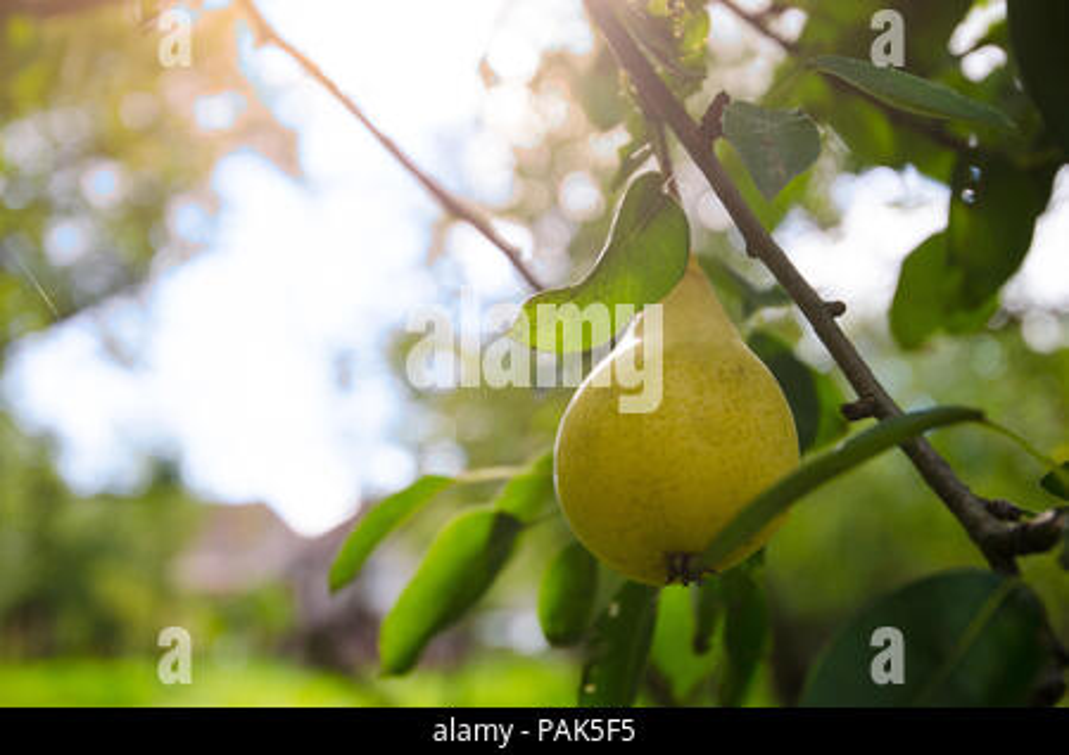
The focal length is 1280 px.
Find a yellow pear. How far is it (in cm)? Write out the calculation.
Pixel: (673, 442)
Opposite edges: (623, 573), (720, 305)
Apparent span = √((720 − 623)² + (573 − 305)²) = 285 px
Real span ≈ 8.5 cm
Distance = focal length × real span ÷ apparent span = 1280 × 8.5 ÷ 285 = 38.2 cm
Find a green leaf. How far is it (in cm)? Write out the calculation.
Pixel: (830, 471)
Opposite edges: (704, 554), (975, 409)
Apparent span = √((975 − 704)² + (554 − 409)²) = 307 px
Real span ≈ 7.5 cm
Distance = focal length × real span ÷ apparent span = 1280 × 7.5 ÷ 307 = 31.3 cm
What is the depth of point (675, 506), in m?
0.375
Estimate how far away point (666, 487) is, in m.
0.375
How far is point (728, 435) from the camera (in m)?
0.380
